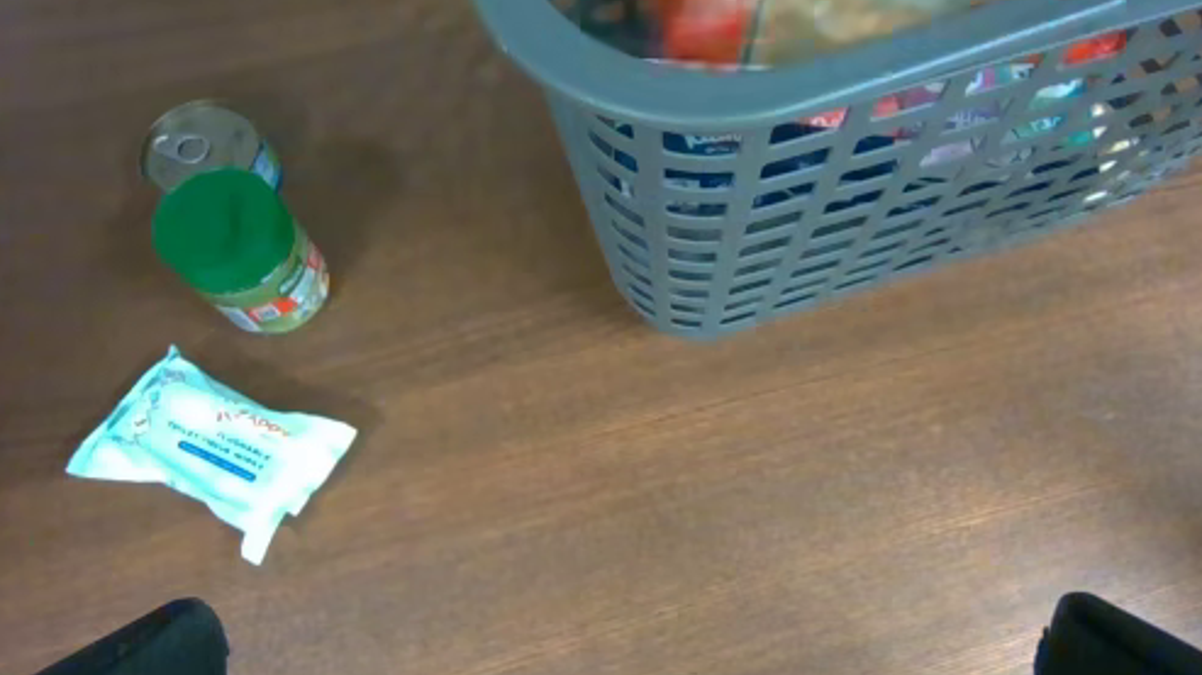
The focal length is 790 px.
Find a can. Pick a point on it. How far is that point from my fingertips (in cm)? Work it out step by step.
Where the fingertips would meet: at (652, 642), depth ≈ 9.5 cm
Can: at (201, 140), depth ≈ 49.5 cm
Forward = object depth - fingertip depth = 49.5 - 9.5 = 40.0 cm
Right of the fingertips ≈ -28.8 cm
Down from the fingertips ≈ -17.4 cm
Straight-line distance = √(forward² + right² + down²) = √(40.0² + (-28.8)² + (-17.4)²) = 52.3 cm
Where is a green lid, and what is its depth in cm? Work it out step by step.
Location: (223, 218)
Opposite edges: (180, 186), (268, 274)
Size in pixels = √((268 - 180)² + (274 - 186)²) = 124 px
Physical size ≈ 6.7 cm
Depth = focal length × physical size / size in pixels = 790 × 6.7 / 124 = 42.7 cm
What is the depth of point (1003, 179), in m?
0.365
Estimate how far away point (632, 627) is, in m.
0.422
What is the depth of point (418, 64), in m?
0.561
